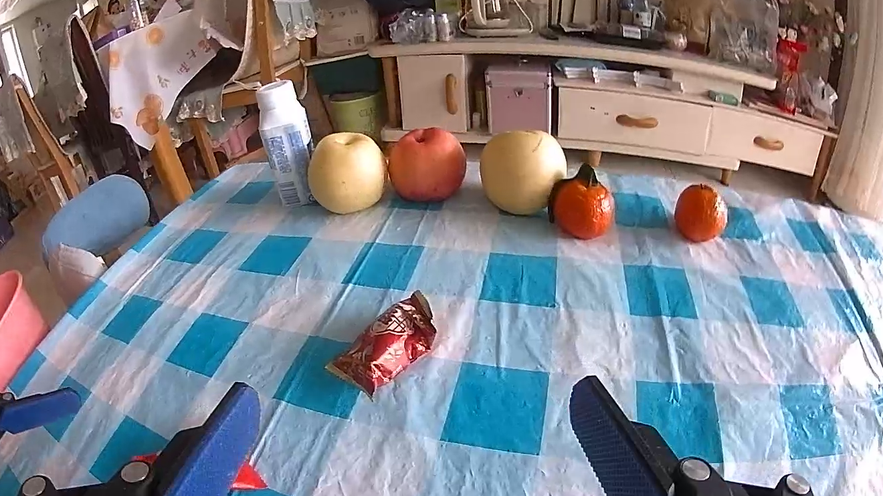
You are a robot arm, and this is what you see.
Would the camera flash's light be weaker by the time it reached the white bottle at x=284, y=120 than at the red wrapper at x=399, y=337?
yes
In normalised coordinates running from -1 at the left edge to +1 at the right edge, is the white bottle at x=284, y=120's horizontal coordinate negative or positive?
negative
